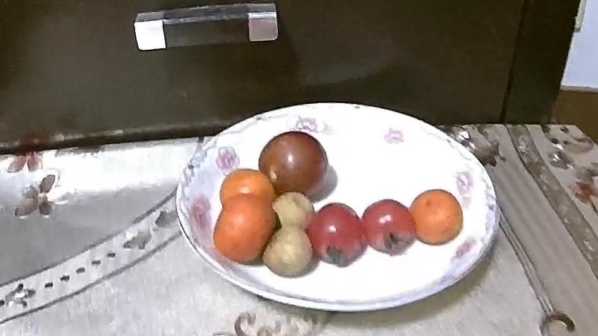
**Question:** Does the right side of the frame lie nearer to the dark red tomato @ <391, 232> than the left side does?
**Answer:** yes

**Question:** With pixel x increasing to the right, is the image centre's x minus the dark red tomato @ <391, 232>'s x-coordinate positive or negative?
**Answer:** negative

